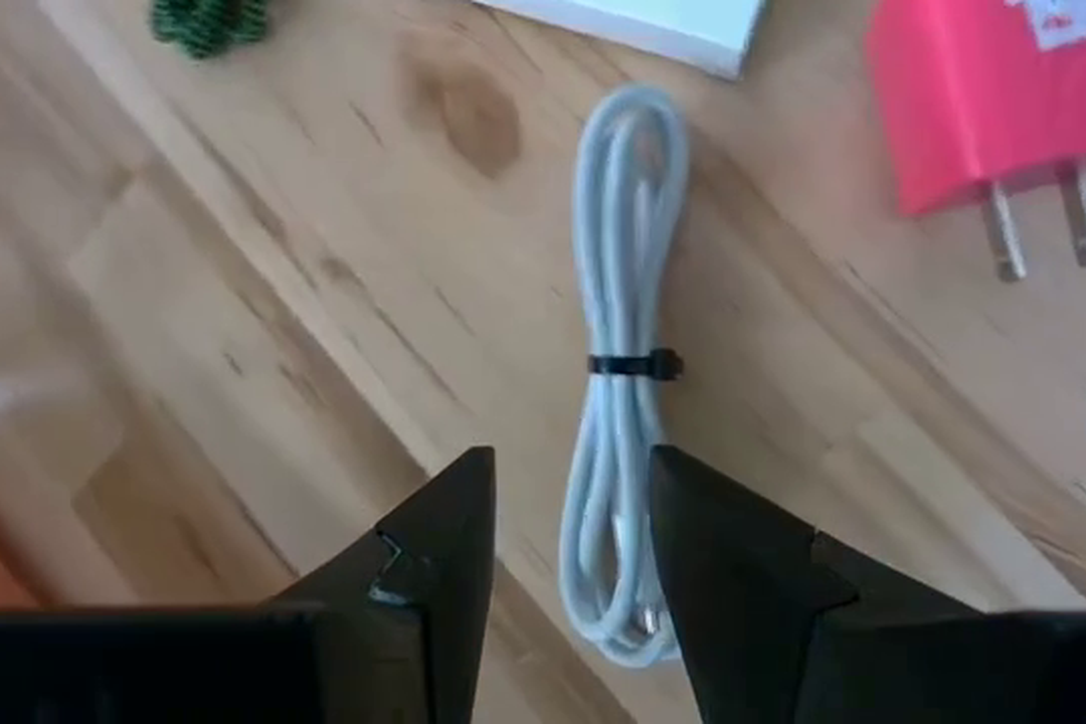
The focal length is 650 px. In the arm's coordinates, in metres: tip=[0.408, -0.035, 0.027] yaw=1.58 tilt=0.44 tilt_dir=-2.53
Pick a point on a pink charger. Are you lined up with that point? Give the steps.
Pink charger: pixel (1018, 81)
Spot straight below the gripper: (606, 462)
Gap right in the image ~ 0.067 m
Gap up in the image ~ 0.062 m
Image right, in the arm's axes = (cos(yaw), sin(yaw)) = (cos(1.58), sin(1.58)) = (-0.009, 1.000)
Image up, in the arm's axes = (-sin(yaw), cos(yaw)) = (-1.000, -0.009)
Move = gap right * image right + gap up * image up = 0.067 * (-0.009, 1.000) + 0.062 * (-1.000, -0.009) = (-0.063, 0.066) m
New position = tip + move = (0.408, -0.035) + (-0.063, 0.066) = (0.345, 0.031) m
Distance to move = sqrt((-0.063)**2 + 0.066**2) = 0.091 m
Lined up (within 0.02 m)? 0.091 >= 0.02, so no
